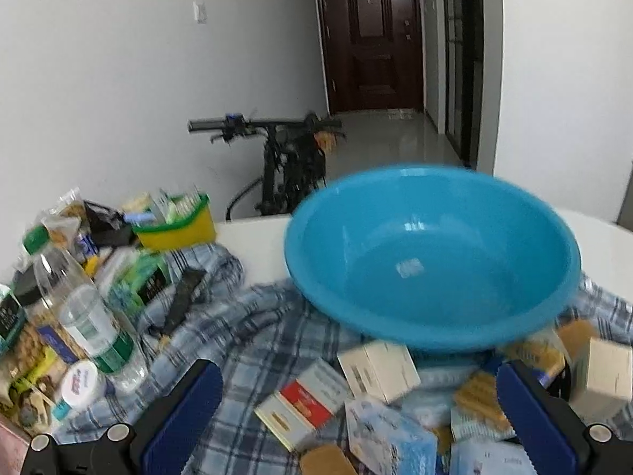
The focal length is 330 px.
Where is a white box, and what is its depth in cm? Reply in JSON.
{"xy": [379, 369], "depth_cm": 26.4}
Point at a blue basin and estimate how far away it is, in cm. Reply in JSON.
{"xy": [418, 256], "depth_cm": 47.7}
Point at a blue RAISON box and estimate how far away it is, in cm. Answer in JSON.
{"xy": [394, 447], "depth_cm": 20.4}
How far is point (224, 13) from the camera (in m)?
1.10
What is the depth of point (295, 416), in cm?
27.8
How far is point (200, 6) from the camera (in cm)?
90.2
